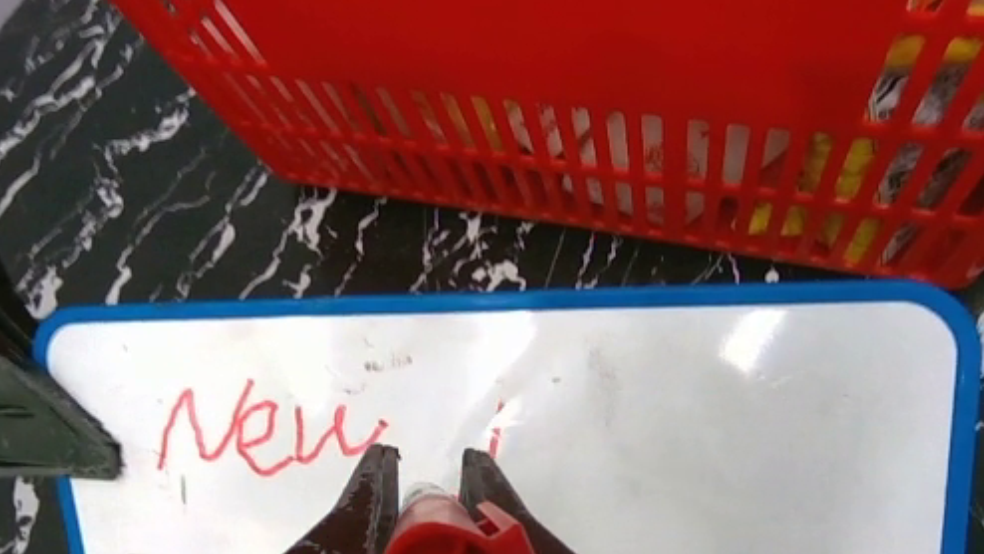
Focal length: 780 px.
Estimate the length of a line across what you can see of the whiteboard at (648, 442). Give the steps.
Physical span ≈ 27.0 cm
Endpoints: (120, 442), (973, 442)
Apparent span = 973 - 120 = 853 px
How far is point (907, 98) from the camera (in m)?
0.250
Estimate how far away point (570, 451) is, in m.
0.238
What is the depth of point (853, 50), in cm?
24.1
